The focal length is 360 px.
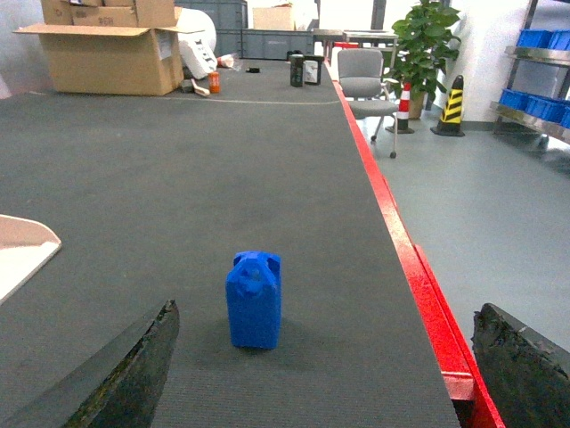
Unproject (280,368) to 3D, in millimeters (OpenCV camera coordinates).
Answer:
(-11, 139, 332)

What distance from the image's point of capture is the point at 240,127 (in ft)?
3.579

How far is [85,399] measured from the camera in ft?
0.210

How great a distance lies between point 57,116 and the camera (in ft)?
3.714

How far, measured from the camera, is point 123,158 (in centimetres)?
83.3

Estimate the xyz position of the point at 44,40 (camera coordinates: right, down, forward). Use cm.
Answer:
(-95.8, -69.6, 136.0)

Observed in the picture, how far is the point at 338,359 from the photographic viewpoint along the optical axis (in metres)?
0.343

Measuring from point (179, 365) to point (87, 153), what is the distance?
70.8 centimetres

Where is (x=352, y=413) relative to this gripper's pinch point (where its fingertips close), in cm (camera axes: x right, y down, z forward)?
(4.1, 13.8, 19.5)

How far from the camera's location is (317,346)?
35.6 cm

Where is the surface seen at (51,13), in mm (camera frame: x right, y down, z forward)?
(-926, -794, 1353)

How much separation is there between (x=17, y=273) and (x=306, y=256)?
0.366m

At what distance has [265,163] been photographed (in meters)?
0.830

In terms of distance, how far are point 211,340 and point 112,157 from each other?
2.122 feet

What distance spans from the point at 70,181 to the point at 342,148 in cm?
63.2

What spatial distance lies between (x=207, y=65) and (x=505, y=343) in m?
2.072

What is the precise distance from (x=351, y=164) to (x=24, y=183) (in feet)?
2.248

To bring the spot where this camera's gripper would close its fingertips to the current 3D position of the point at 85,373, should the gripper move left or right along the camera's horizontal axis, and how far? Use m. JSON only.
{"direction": "left", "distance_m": 0.051}

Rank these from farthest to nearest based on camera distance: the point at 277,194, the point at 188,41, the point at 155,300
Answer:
the point at 188,41
the point at 277,194
the point at 155,300

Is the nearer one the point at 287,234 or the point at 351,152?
the point at 287,234

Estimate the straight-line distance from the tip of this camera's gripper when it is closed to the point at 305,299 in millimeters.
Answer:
325

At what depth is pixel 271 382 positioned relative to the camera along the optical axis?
320mm

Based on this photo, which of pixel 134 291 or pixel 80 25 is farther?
pixel 80 25

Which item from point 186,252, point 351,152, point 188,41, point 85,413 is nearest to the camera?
point 85,413

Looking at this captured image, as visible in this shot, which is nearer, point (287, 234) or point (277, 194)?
point (287, 234)

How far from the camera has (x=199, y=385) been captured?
1.036 feet

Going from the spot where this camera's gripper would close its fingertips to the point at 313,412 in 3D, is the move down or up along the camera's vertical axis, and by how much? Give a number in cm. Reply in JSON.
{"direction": "down", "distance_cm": 13.7}
